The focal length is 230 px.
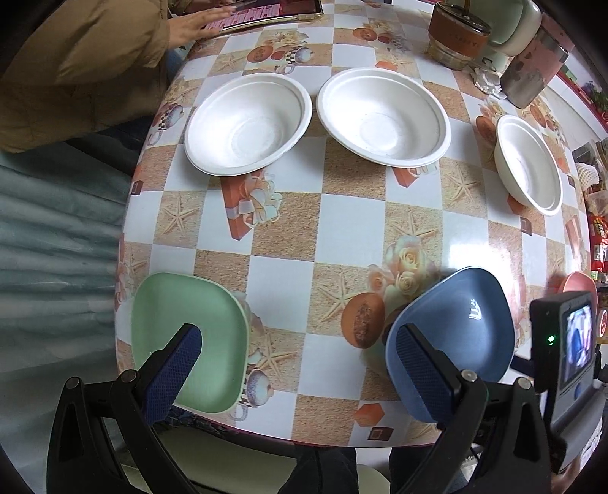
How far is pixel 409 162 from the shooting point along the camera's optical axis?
0.581 feet

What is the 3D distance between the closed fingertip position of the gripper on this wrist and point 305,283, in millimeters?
89

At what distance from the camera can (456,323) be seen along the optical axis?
19.4cm

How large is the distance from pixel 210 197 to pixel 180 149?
0.094m

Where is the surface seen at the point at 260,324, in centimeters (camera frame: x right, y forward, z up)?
(-3.8, 22.1, -6.4)

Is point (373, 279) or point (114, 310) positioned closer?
point (373, 279)

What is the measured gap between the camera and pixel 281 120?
0.236 meters

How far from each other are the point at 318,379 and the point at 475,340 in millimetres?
175

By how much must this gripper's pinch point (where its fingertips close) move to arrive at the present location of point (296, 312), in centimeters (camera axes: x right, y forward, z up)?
(-0.3, 8.7, -1.6)

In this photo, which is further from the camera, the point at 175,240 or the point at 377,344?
the point at 175,240

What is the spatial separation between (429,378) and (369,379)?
0.497 feet

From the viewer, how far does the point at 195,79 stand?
0.265 m

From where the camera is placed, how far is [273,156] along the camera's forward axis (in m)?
0.187

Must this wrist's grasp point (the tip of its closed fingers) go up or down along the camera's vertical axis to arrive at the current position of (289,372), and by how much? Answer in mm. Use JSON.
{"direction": "down", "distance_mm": 77}

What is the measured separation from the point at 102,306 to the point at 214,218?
61.5 centimetres

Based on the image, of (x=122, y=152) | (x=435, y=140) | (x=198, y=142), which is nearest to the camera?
(x=435, y=140)

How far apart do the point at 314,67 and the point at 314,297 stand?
0.301 metres

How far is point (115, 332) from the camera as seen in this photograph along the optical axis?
9.53 inches

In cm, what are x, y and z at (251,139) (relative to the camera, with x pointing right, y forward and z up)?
(-5.5, 24.0, 13.7)

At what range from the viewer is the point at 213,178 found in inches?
9.50

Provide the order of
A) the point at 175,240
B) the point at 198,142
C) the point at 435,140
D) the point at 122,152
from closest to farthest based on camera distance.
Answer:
the point at 435,140, the point at 198,142, the point at 175,240, the point at 122,152

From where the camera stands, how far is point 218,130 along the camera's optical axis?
23.3 centimetres

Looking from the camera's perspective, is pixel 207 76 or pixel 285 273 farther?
pixel 207 76

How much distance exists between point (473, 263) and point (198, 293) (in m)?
0.289

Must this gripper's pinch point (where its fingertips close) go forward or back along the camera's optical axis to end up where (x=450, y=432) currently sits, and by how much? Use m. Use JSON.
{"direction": "back", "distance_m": 0.092}

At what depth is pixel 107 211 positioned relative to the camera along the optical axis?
55.0 centimetres

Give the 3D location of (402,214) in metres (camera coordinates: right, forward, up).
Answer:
(0.102, 0.213, 0.043)
